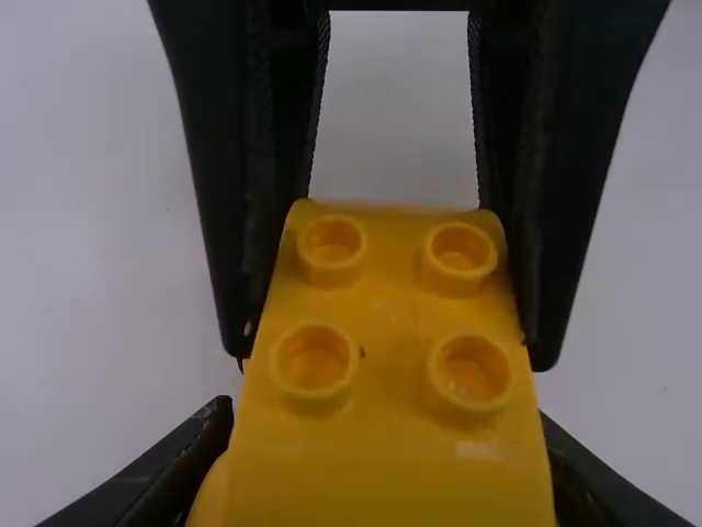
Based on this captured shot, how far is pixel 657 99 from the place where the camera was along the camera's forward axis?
0.186 m

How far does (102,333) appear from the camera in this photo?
114 mm

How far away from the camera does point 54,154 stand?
153 mm

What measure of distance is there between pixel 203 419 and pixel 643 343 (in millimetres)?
114

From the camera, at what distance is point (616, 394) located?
0.109 meters

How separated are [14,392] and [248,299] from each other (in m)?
0.088

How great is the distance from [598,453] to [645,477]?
0.035 ft

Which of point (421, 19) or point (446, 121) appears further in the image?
point (421, 19)

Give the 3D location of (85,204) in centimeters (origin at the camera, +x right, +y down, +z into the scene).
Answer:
(-9.0, -2.1, 13.9)

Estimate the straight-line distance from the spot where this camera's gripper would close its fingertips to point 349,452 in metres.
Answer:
0.052

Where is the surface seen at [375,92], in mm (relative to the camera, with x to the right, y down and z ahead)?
(6, -74, 181)

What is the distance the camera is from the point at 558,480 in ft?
0.207

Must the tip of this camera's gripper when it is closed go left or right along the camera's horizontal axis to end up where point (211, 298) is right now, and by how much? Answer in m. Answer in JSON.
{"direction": "left", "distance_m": 0.043}

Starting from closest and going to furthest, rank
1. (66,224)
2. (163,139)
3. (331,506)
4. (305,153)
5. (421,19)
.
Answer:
1. (331,506)
2. (305,153)
3. (66,224)
4. (163,139)
5. (421,19)

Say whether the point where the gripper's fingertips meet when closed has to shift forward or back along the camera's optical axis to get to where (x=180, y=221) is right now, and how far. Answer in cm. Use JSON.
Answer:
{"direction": "forward", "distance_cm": 4.2}

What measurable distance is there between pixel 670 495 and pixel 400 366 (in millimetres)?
87

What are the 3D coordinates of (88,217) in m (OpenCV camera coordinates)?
(-0.087, -0.016, 0.136)

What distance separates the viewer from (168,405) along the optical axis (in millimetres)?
103

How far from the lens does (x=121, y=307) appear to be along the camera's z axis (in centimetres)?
11.8

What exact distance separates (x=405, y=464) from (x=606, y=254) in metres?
0.119

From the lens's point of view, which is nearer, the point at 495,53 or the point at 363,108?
the point at 495,53

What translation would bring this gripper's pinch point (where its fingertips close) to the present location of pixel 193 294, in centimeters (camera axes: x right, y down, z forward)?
(-4.8, -2.7, 2.7)

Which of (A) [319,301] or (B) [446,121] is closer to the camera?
(A) [319,301]

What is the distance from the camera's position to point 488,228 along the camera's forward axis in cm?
6.4

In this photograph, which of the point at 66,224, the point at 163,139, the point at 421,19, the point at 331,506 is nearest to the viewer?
the point at 331,506

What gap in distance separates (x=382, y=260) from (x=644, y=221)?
126 millimetres

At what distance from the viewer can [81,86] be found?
17.7 centimetres
